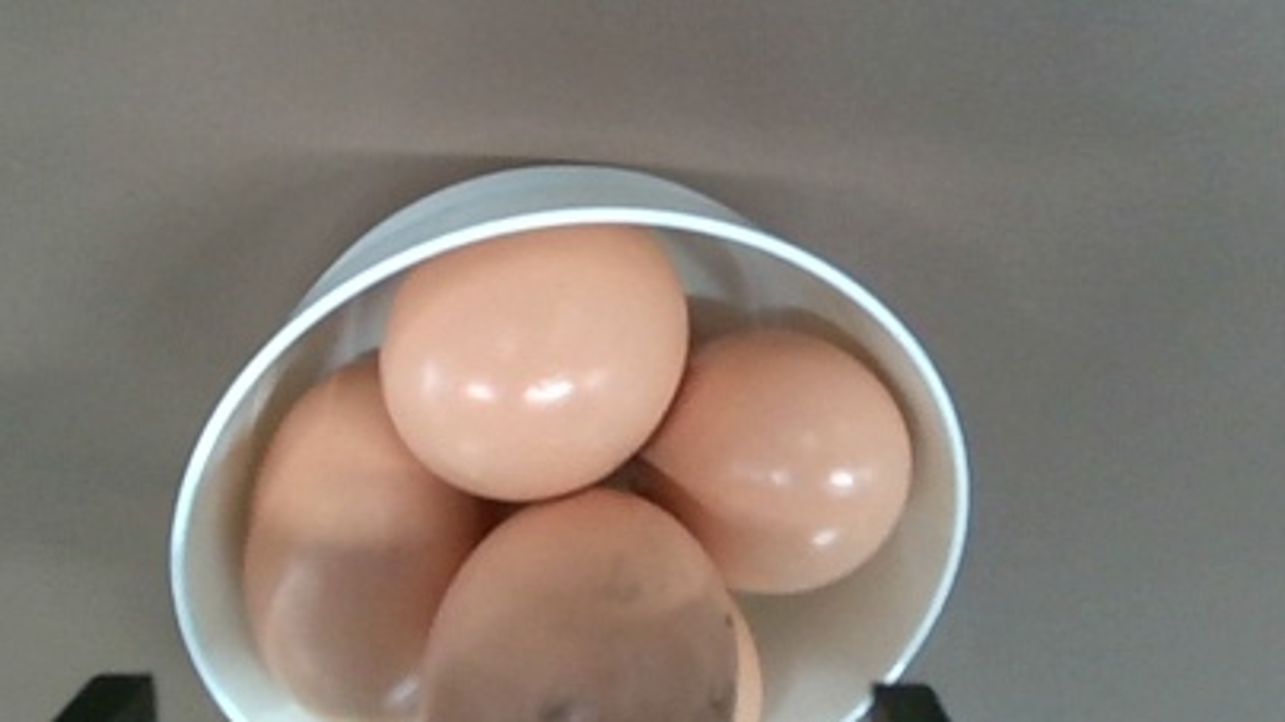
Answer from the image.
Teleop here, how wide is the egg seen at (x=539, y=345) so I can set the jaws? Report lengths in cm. Roughly 4.2 centimeters.
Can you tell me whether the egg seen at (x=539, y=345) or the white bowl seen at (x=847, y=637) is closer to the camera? The egg is nearer the lens.
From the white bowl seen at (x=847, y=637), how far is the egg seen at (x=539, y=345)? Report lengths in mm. It comes to 83 millimeters.
